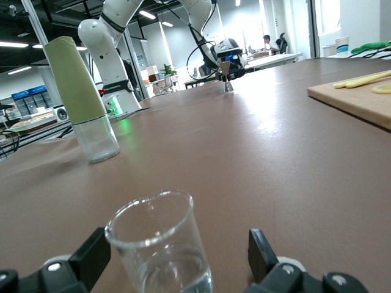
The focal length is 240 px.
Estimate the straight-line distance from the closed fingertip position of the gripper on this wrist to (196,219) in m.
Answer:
0.06

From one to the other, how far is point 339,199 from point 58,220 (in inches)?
11.77

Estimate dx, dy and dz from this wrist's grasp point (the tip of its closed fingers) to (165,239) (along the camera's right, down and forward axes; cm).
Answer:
(-1.0, 0.0, -1.0)

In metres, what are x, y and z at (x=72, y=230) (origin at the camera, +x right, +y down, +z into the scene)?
(-0.135, 0.090, 0.253)

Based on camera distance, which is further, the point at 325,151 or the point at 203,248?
the point at 325,151

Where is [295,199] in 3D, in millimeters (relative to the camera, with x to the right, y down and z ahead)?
(87, 46, 208)

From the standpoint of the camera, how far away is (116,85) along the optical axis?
1009mm

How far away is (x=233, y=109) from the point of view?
62.5 cm

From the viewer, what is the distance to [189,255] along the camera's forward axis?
6.58 inches

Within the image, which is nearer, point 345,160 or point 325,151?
point 345,160

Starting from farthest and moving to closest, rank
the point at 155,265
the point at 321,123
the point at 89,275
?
the point at 321,123 → the point at 155,265 → the point at 89,275

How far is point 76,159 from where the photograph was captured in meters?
0.54

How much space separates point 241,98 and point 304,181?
1.845ft

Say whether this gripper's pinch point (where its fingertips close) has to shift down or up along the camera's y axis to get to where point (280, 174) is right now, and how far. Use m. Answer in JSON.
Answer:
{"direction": "up", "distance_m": 0.031}

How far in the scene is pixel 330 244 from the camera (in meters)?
0.15

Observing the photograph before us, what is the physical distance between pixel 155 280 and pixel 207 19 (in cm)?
103.4

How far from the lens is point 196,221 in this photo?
8.42 inches

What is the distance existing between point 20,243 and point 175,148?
256 mm

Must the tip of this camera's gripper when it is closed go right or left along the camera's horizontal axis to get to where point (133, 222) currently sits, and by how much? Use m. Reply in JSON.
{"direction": "left", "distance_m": 0.037}

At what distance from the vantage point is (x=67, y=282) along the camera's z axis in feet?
0.29

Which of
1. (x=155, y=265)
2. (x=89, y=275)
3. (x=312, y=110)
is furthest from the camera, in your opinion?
(x=312, y=110)

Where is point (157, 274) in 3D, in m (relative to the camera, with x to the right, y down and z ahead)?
(-0.025, 0.082, 0.151)

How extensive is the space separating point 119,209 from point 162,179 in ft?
0.23

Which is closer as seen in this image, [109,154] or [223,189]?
[223,189]

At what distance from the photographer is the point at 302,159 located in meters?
0.27

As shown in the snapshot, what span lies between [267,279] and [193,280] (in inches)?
2.71

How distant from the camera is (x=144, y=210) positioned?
19.4cm
